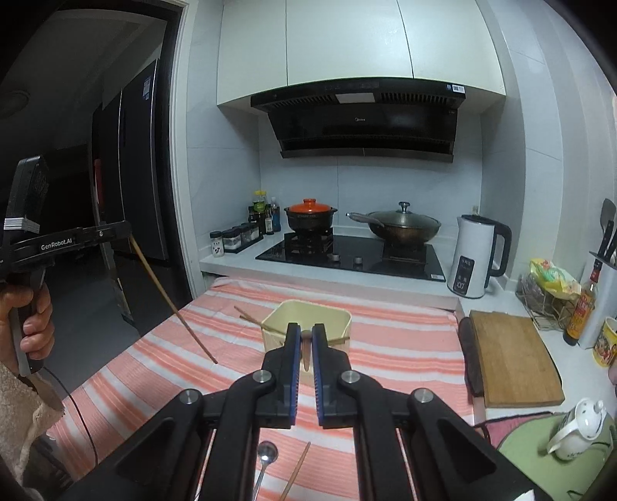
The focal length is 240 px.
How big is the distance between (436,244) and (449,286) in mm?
498

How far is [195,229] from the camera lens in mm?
952

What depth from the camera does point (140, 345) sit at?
0.540 m

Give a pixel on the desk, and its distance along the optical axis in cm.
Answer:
[405,347], 53.3 cm

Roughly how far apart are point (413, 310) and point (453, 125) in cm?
80.6

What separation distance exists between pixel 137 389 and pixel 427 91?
1.263 m

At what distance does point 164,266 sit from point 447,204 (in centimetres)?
147.2

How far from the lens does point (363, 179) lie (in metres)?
1.166

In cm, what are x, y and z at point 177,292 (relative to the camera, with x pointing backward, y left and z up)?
(-105.0, 62.5, -13.1)

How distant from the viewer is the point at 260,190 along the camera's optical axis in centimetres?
139.0

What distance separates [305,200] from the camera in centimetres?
104.7

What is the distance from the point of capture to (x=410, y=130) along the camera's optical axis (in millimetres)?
848

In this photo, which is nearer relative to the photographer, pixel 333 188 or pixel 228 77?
pixel 228 77

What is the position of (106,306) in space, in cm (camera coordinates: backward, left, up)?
(-206.7, 236.0, -48.1)

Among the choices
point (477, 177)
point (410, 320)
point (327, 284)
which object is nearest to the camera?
point (410, 320)

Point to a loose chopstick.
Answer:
(297, 474)

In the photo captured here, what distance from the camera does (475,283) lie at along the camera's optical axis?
1.926 ft

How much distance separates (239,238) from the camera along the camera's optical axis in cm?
110.5

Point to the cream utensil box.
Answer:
[309,320]

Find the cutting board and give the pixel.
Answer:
(513,355)

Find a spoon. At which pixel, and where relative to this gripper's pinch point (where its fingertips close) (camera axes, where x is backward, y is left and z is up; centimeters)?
(266, 459), offset (-15.6, 6.2, -27.5)

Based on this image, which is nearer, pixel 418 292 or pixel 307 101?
pixel 418 292
